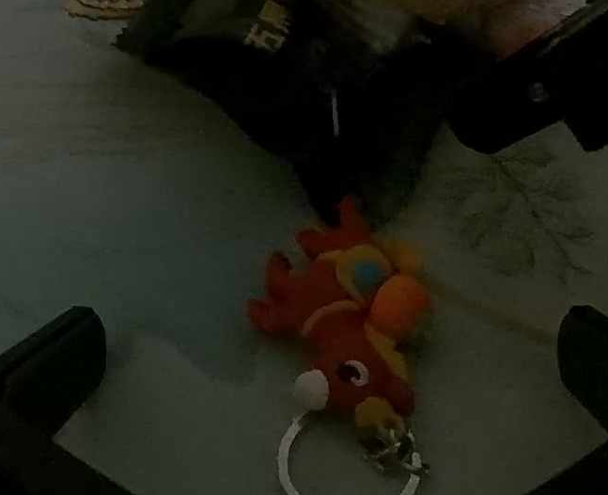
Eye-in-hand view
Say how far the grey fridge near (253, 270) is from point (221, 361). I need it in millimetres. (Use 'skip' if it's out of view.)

skip

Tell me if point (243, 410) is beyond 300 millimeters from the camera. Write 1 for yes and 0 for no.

0

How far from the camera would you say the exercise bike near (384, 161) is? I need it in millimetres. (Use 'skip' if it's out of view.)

skip

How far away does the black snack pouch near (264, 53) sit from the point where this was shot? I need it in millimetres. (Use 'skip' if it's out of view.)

Estimated at 152 millimeters.

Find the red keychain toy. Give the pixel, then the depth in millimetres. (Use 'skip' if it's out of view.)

(340, 327), 146 millimeters

